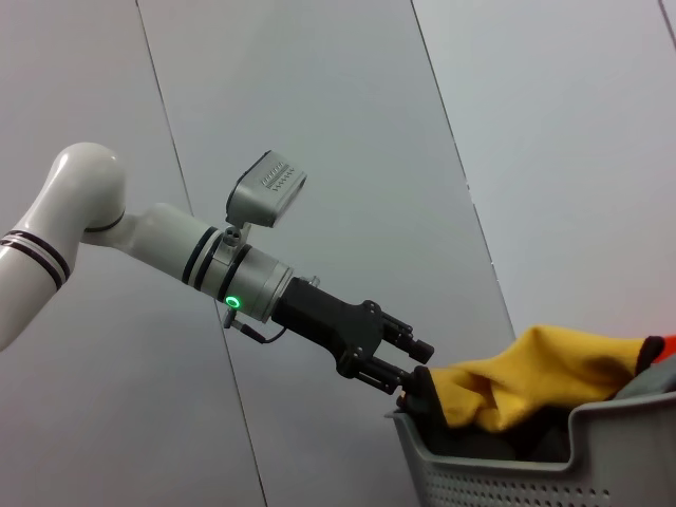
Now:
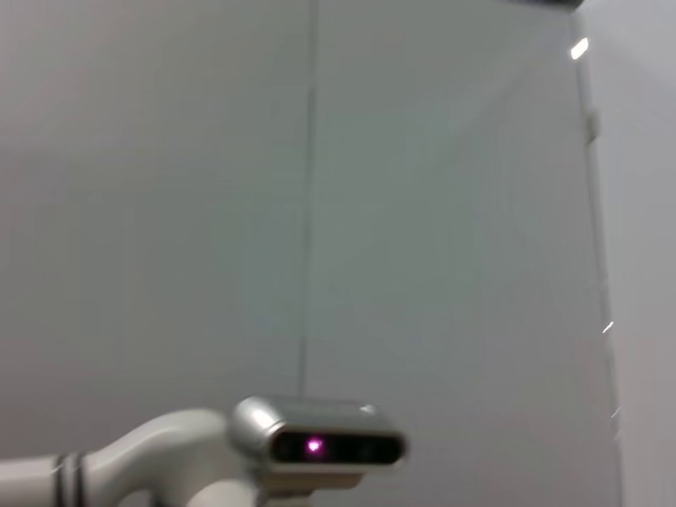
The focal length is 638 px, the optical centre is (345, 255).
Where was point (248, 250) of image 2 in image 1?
[114, 150]
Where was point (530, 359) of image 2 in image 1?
[396, 183]
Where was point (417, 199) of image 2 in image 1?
[260, 65]
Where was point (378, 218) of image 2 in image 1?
[229, 91]
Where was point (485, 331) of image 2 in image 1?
[352, 169]
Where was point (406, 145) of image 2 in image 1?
[234, 16]
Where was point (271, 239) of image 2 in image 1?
[133, 134]
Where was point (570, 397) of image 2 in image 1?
[436, 206]
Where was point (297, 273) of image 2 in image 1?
[168, 159]
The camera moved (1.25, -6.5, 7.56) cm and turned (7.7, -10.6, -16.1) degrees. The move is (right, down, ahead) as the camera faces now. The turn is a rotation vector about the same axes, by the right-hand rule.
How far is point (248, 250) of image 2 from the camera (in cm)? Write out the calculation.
Match in image 1: (114, 150)
Lens distortion: small
With the camera's turn undone = (114, 150) rotated by (-7.7, 10.6, 16.1) degrees = (266, 198)
Parallax in y = 198 − 250 = -52 px
Pixels from centre = 198 − 255 = -57 px
Depth = (focal length × move down − pixels from centre × move ahead) / parallax = (638 × (-6.5) − (-57) × 7.56) / (-52) = (-4147 − (-430.92)) / (-52) = -3716.08 / (-52) = 71.5 cm
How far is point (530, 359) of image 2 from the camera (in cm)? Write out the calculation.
Match in image 1: (396, 183)
Lens distortion: small
With the camera's turn undone = (396, 183) rotated by (-7.7, 10.6, 16.1) degrees = (523, 302)
Parallax in y = 302 − 359 = -57 px
Pixels from centre = 302 − 255 = 47 px
Depth = (focal length × move down − pixels from centre × move ahead) / parallax = (638 × (-6.5) − 47 × 7.56) / (-57) = (-4147 − 355.32) / (-57) = -4502.32 / (-57) = 79.0 cm
